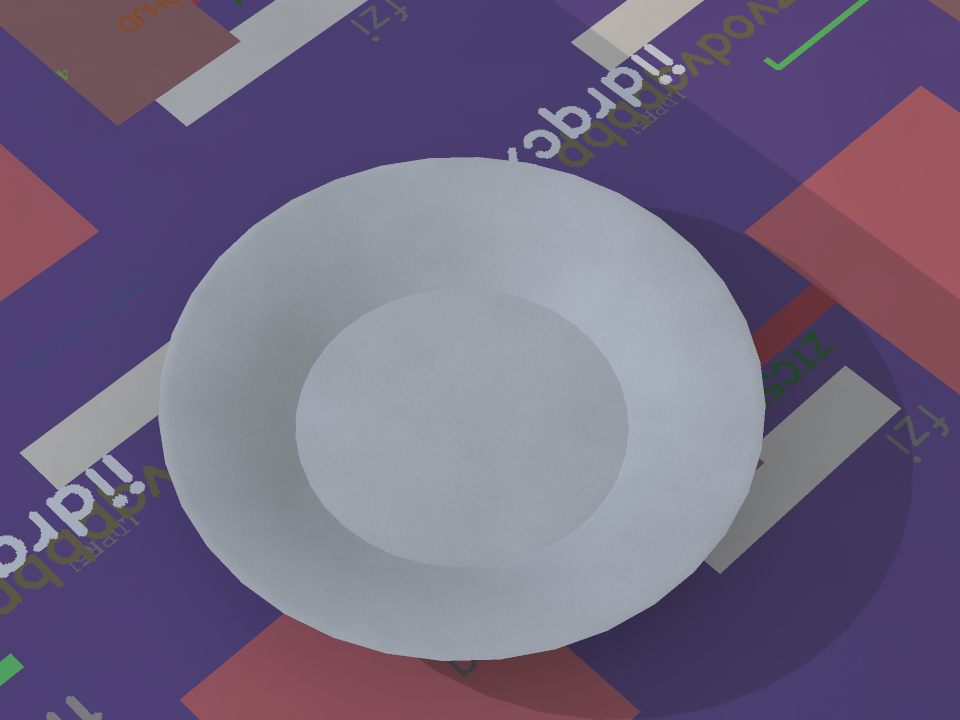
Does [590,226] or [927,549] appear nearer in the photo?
[927,549]

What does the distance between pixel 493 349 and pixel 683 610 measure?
0.091 meters

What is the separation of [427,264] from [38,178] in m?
0.117

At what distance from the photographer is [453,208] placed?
2.092ft

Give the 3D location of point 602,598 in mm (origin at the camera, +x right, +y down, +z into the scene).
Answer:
(30, 58, 566)

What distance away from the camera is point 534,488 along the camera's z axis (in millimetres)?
598

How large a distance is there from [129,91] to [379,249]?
3.97 inches

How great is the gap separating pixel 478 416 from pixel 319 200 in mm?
76

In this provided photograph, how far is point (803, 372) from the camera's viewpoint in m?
0.624

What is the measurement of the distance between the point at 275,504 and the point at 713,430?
114mm

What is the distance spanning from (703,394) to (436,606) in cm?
9.3

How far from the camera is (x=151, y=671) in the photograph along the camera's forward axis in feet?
1.875

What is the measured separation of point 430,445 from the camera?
23.82 inches

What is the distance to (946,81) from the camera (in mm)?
684

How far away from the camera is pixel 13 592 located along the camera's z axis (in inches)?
22.98

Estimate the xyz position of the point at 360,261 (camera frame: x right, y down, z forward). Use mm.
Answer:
(-33, -27, 632)

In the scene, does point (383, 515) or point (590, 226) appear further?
point (590, 226)

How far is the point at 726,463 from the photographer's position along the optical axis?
1.927ft

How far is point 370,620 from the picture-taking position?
561 millimetres

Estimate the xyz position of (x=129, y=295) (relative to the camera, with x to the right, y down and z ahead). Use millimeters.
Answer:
(-96, -18, 637)
